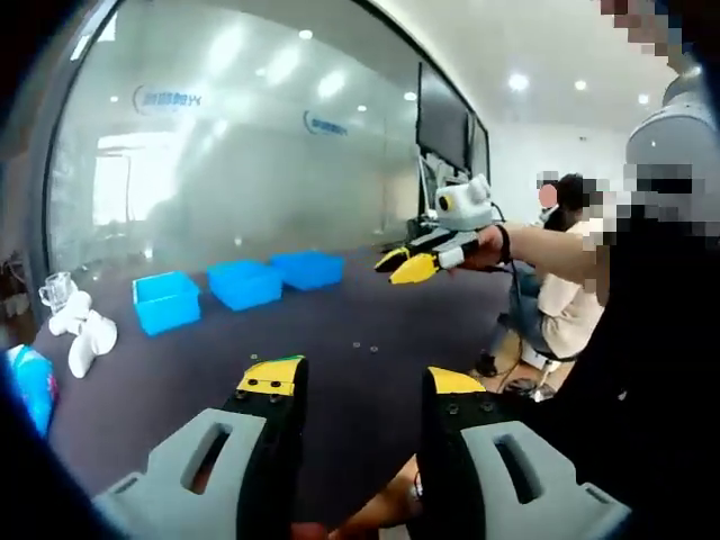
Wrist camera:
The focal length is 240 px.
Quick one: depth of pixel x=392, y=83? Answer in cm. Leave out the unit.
114.8
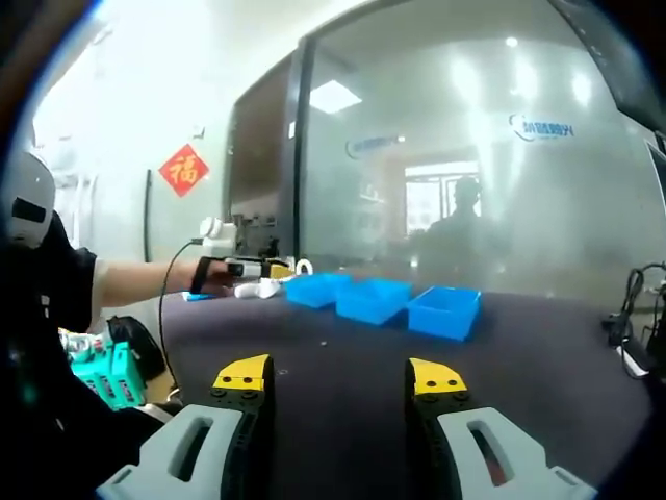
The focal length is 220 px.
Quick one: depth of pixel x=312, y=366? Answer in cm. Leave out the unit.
27.1
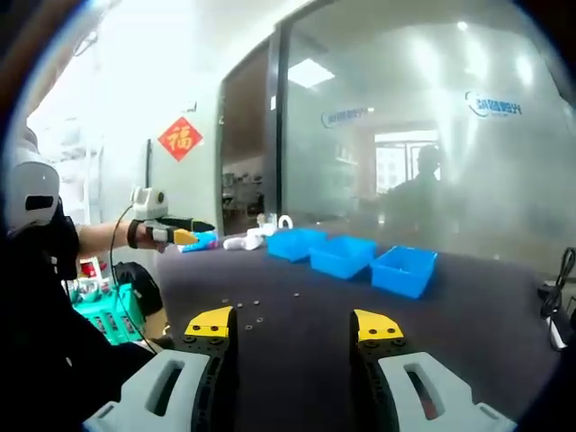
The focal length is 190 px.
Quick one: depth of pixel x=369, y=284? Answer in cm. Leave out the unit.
35.7
